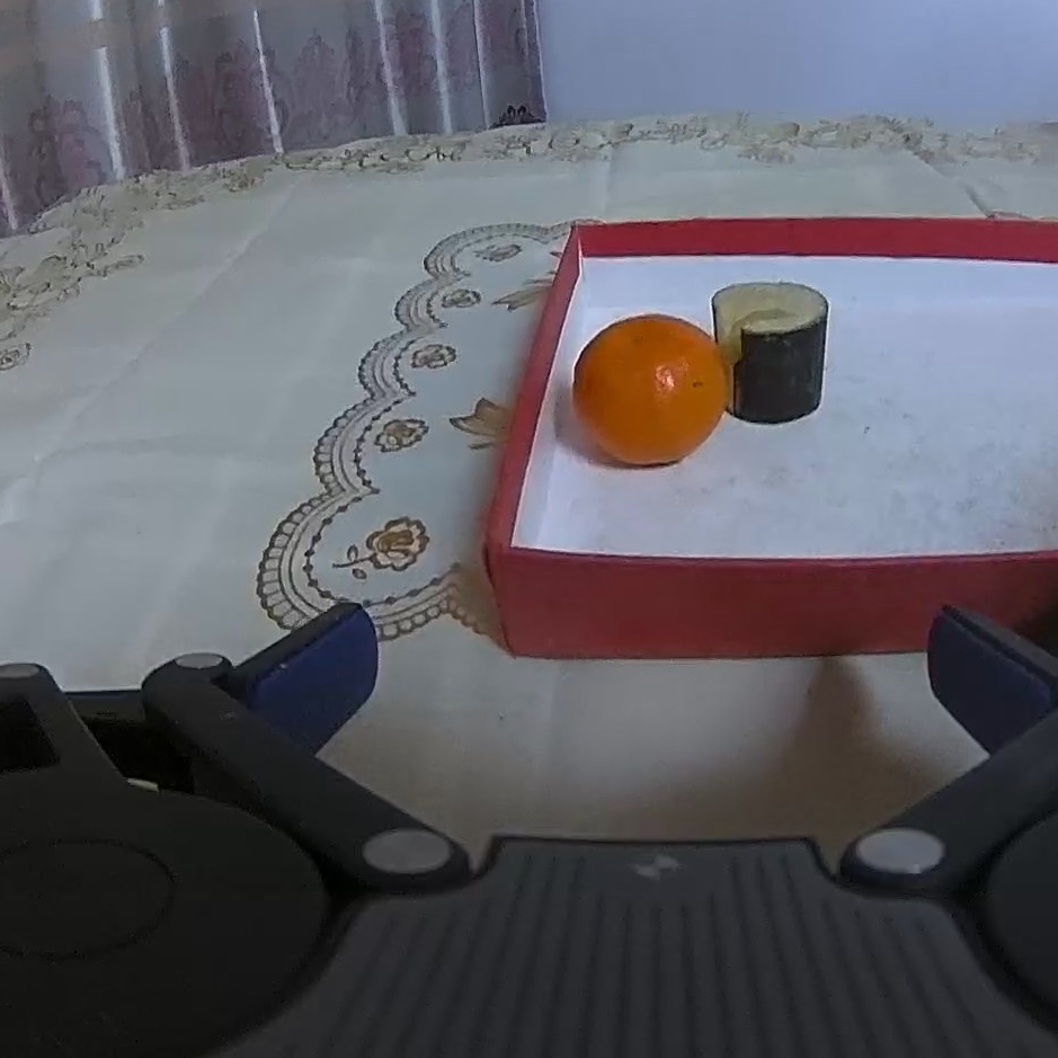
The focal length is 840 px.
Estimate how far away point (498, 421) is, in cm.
27.3
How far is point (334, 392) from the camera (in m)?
0.29
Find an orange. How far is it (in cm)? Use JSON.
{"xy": [650, 387], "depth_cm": 22.6}
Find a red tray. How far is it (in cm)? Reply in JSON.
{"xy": [1025, 387], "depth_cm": 27.6}
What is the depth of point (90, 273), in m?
0.42
